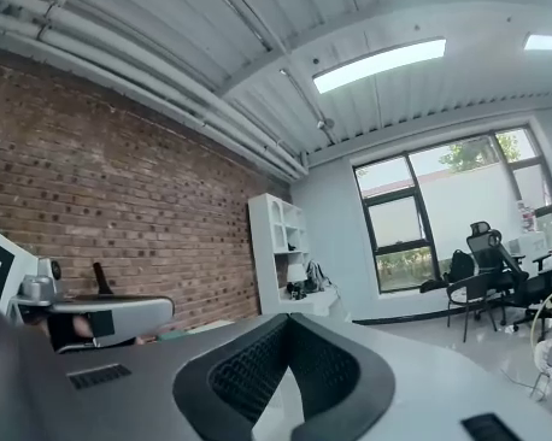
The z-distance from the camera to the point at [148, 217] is 115 centimetres.
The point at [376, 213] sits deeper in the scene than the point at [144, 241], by 163 centimetres.
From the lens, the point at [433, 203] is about 224 centimetres away.
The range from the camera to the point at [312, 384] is 7 centimetres.
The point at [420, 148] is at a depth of 236 centimetres.
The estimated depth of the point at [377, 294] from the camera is 227 centimetres.
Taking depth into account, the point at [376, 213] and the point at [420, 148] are 133 centimetres apart.
